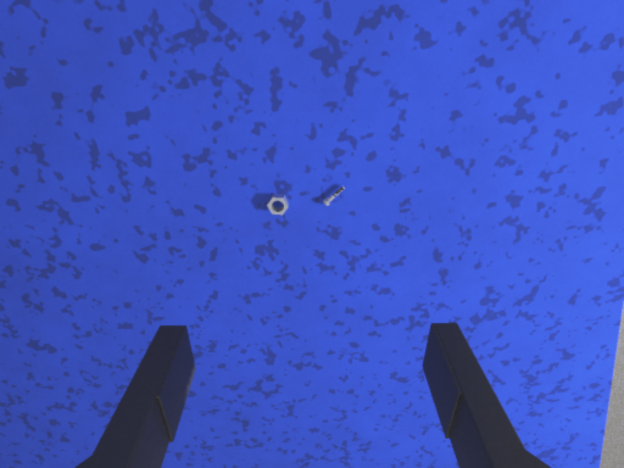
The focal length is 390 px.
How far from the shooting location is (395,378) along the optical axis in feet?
1.202

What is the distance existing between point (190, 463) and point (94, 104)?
0.393 m

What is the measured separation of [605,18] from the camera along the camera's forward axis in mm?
218

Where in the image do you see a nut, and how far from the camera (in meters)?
(273, 207), 0.273 meters

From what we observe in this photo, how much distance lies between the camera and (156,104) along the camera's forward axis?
0.788ft

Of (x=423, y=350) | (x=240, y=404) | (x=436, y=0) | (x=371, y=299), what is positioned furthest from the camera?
(x=240, y=404)

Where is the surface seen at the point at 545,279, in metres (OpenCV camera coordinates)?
(0.187, 0.037, 0.309)

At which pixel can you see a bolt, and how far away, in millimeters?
[332,196], 268 millimeters

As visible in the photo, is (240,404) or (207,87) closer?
(207,87)

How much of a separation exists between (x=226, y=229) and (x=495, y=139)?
195 millimetres

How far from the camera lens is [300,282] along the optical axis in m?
0.309

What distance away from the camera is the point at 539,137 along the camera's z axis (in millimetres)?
252

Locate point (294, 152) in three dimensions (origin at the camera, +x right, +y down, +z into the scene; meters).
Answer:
(-0.012, -0.054, 0.256)

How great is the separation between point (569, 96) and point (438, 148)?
0.083 m

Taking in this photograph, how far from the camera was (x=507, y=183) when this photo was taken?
26.8 centimetres

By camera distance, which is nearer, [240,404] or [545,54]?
[545,54]

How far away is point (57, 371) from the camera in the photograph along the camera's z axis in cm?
36.0

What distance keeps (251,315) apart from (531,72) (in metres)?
0.265

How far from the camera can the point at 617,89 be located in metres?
0.237
